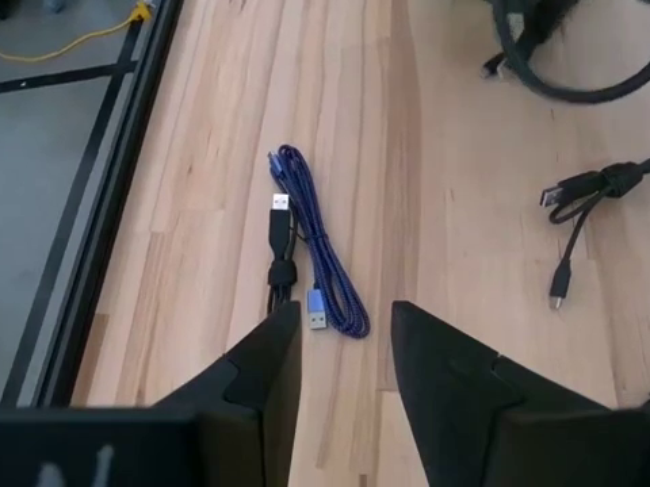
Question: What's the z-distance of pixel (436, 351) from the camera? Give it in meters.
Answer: 0.079 m.

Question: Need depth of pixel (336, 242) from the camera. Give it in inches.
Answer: Looks like 13.4 in.

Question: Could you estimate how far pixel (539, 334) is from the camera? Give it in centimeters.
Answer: Depth: 27.9 cm.

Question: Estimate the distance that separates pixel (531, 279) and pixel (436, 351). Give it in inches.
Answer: About 9.6 in apart.

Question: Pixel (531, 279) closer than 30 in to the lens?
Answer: yes

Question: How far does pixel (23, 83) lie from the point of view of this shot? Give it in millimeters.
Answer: It's 2041 mm away.

